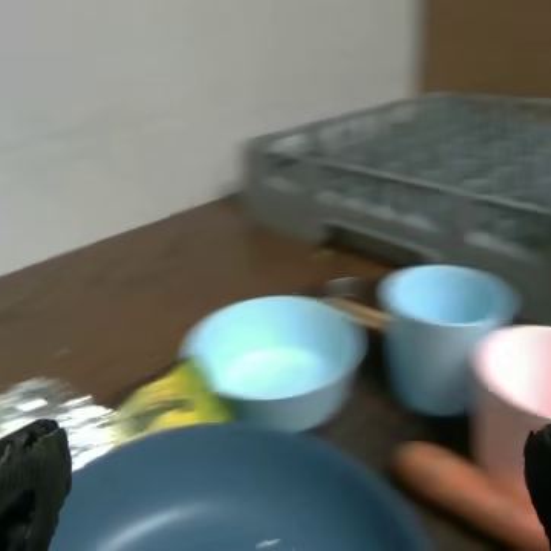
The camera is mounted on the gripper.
The forward distance from the fingertips along the gripper's axis to the light-blue bowl located at x=277, y=349 is 0.260 meters.
To bring the tool in line with the light-blue bowl located at x=277, y=349, nudge it left.
